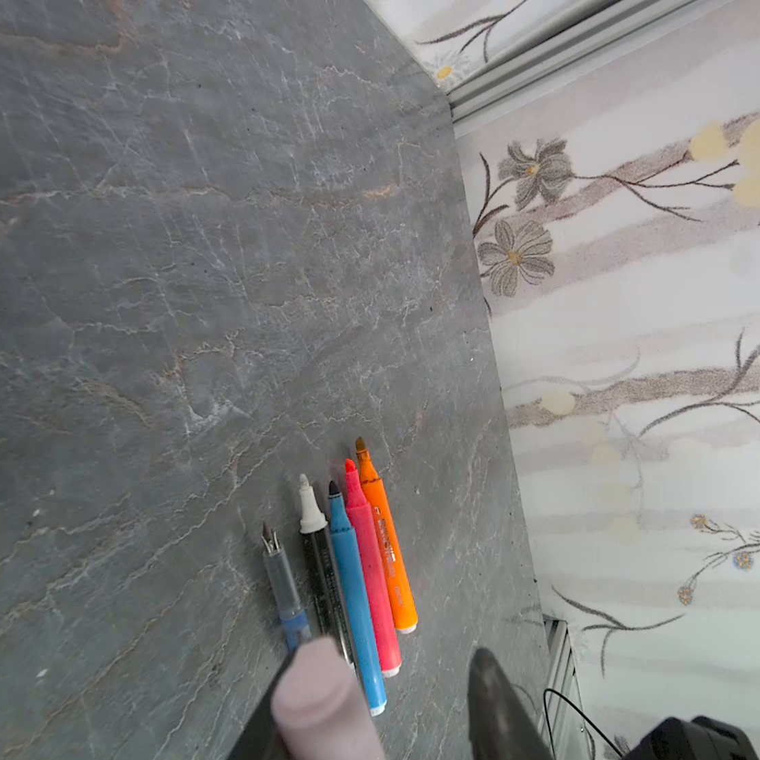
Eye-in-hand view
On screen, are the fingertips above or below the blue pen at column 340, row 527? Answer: Below
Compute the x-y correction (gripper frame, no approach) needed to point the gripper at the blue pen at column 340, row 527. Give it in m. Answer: Left by 0.026m; down by 0.076m
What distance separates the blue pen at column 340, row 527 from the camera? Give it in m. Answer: 0.243m
